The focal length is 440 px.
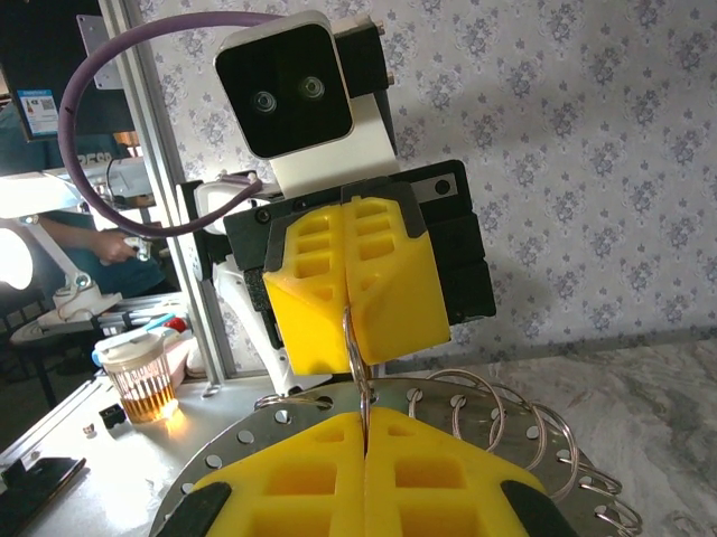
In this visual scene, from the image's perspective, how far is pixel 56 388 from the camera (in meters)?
2.03

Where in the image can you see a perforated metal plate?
(280, 418)

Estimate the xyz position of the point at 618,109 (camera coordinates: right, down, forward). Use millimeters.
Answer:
(375, -232, 628)

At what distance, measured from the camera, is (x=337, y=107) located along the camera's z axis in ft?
0.54

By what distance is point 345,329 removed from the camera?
103 mm

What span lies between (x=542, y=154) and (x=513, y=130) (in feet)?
0.19

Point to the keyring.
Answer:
[353, 341]

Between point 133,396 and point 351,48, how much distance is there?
0.67 meters

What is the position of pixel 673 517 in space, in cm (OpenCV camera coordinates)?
(28.9, 22.9, 40.0)

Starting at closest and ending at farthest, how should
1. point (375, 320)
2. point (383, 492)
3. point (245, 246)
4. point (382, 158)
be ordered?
1. point (383, 492)
2. point (375, 320)
3. point (245, 246)
4. point (382, 158)

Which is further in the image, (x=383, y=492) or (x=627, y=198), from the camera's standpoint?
(x=627, y=198)

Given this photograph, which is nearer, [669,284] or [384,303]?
[384,303]

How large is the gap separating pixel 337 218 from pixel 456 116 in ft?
1.84

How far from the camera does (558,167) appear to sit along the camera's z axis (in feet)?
2.16

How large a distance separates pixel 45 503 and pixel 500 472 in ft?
2.23

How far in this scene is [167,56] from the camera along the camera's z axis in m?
0.65

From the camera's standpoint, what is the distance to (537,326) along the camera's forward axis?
2.420 feet

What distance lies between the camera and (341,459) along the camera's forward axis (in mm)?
71

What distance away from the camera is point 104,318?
3.817 ft
